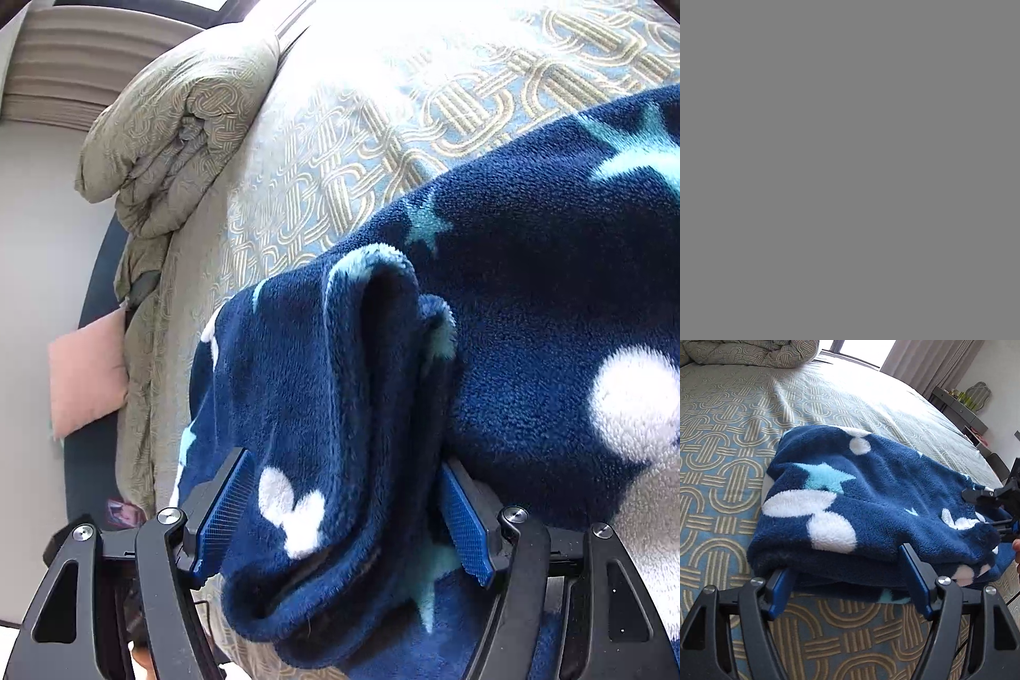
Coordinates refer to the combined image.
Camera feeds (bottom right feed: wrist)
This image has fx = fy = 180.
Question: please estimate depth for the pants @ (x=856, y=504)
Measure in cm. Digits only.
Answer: 11.9

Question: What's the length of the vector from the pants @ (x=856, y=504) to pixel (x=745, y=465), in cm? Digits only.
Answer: 15.8

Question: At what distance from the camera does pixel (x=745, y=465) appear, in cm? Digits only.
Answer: 18.6

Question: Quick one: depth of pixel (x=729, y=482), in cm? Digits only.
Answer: 16.4

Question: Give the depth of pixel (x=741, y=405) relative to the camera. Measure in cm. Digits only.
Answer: 25.7

